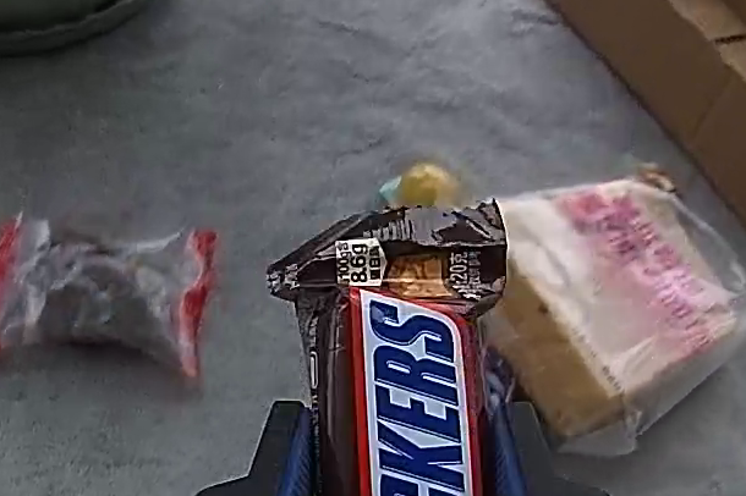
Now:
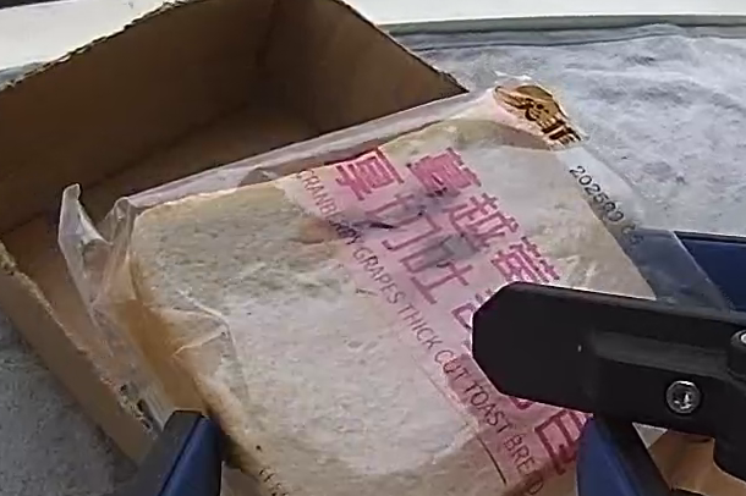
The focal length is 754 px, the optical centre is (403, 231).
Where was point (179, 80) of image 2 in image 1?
out of view
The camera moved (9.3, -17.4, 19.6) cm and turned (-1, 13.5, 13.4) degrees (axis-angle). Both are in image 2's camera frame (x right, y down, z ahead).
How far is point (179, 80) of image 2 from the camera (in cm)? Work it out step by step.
Same point in image 1: out of view, so can't triangulate
Depth ≈ 28.7 cm
